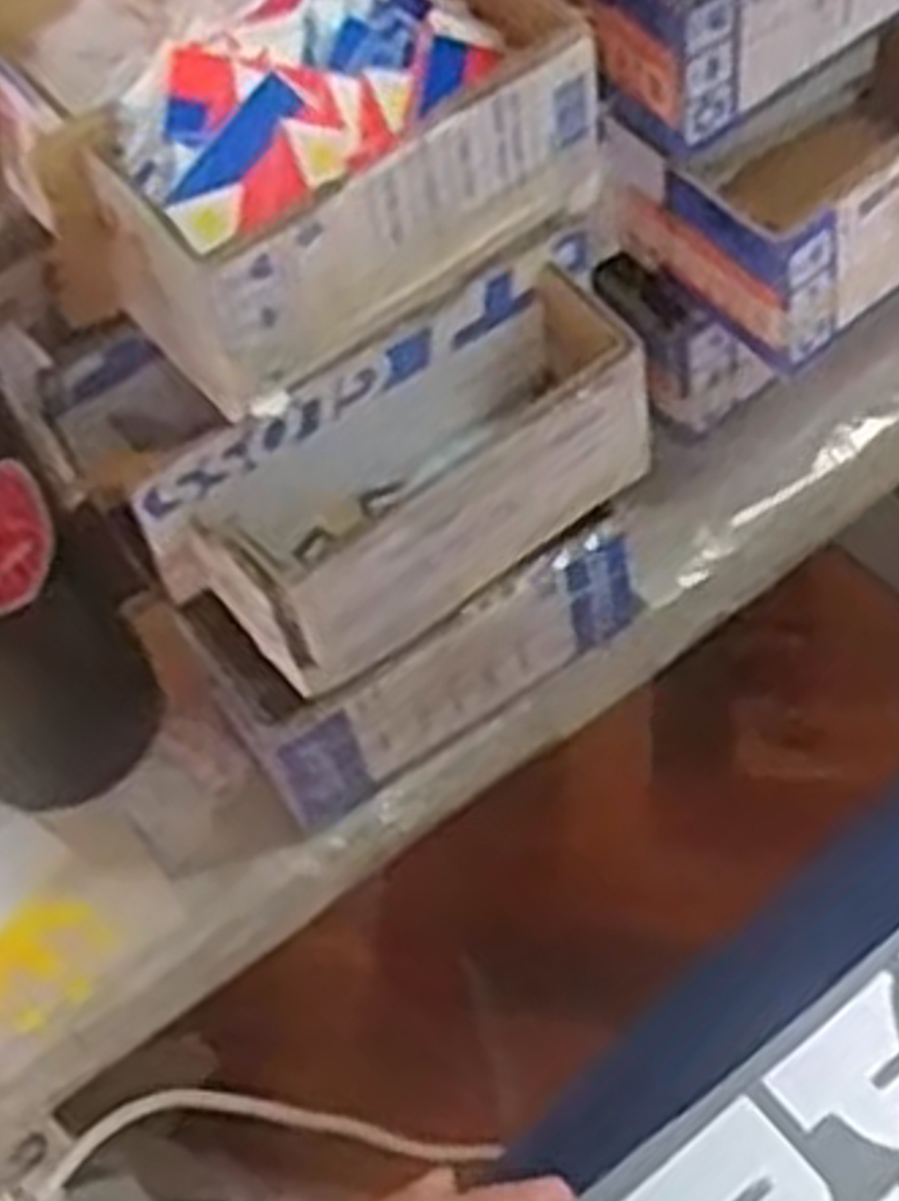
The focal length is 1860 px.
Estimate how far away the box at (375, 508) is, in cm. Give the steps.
Edge pixels: (179, 604), (614, 316)
Real size ~ 18.0 cm
Size in pixels = sqrt((614 - 179)**2 + (604 - 316)**2) = 522 px
Distance from the camera = focal length * real size / size in pixels = 1860 * 18.0 / 522 = 64.1 cm
